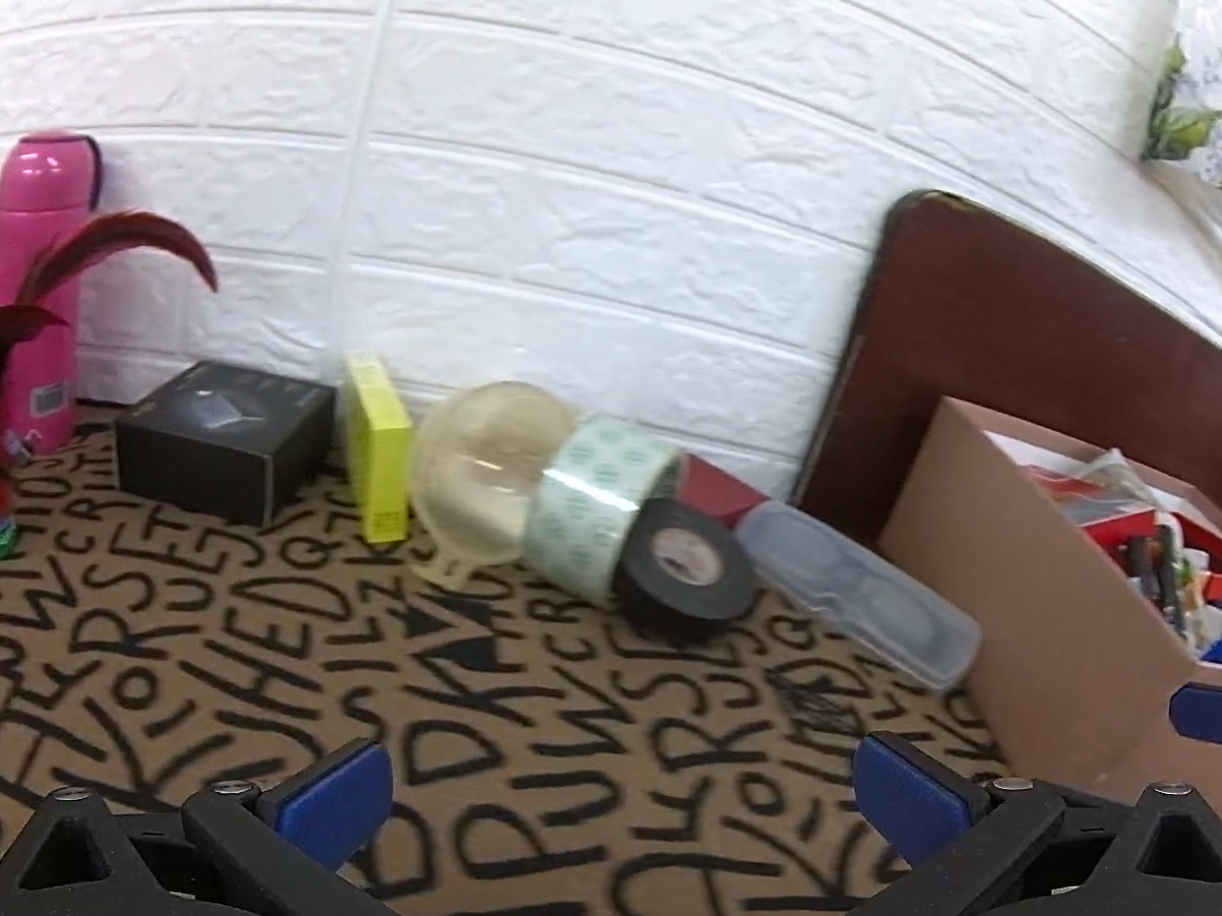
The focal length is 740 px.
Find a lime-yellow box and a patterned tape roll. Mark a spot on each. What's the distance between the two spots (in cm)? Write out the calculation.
Lime-yellow box: pixel (380, 429), depth ≈ 33.6 cm
Patterned tape roll: pixel (593, 491), depth ≈ 33.4 cm
Offset in the image plane ≈ 10.8 cm
Depth offset = 33.6 - 33.4 = 0.2 cm
Total distance = √(offset in the image plane² + depth offset²) = √(10.8² + 0.2²) = 10.8 cm
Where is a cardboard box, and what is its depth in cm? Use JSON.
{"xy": [227, 442], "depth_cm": 33.1}
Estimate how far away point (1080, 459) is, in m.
0.480
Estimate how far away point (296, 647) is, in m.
0.291
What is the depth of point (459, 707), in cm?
28.8
